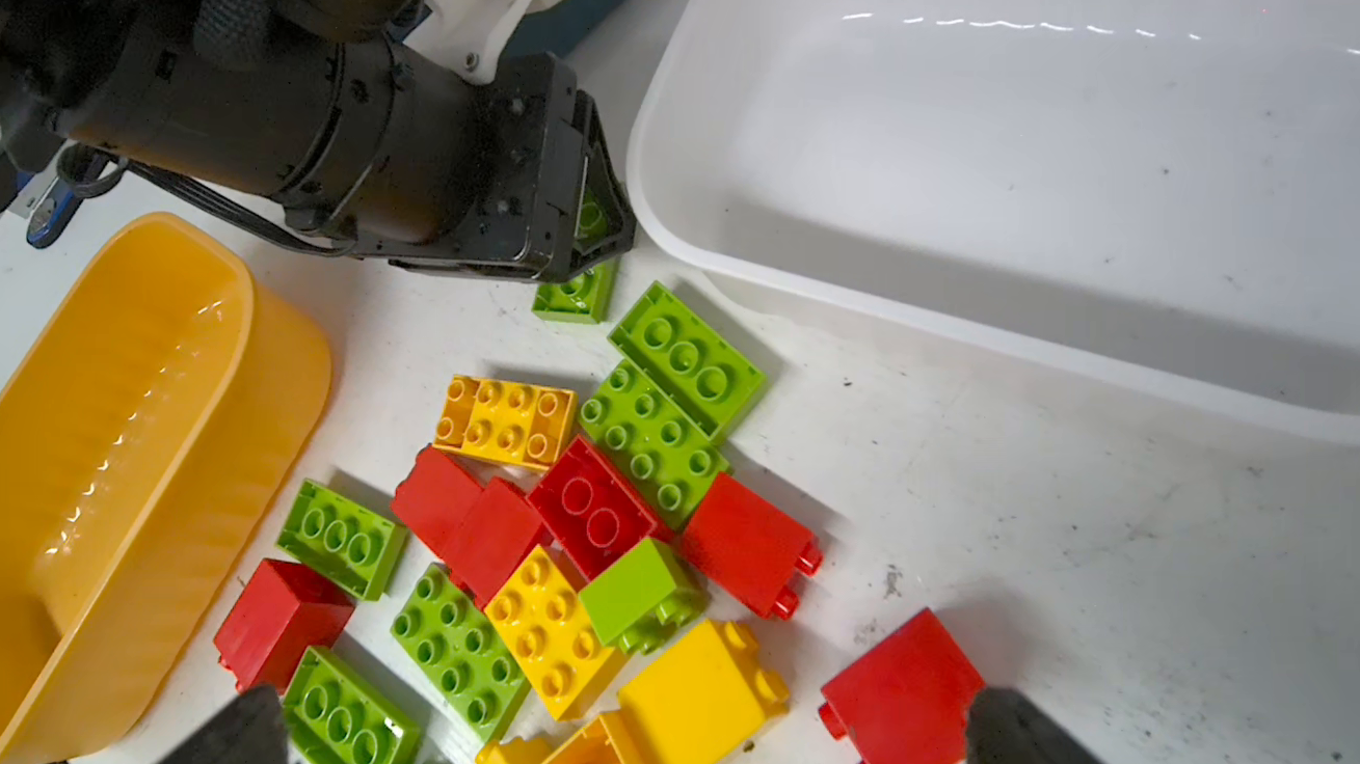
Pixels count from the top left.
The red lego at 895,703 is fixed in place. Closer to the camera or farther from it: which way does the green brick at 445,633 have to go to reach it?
closer
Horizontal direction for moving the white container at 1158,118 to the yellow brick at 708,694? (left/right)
left
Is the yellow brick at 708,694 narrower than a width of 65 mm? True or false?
True.
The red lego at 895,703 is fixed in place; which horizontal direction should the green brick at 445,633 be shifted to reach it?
right
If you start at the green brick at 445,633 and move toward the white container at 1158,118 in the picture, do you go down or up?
up
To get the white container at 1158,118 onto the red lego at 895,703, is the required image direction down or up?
down
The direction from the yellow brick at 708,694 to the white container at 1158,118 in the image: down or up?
up
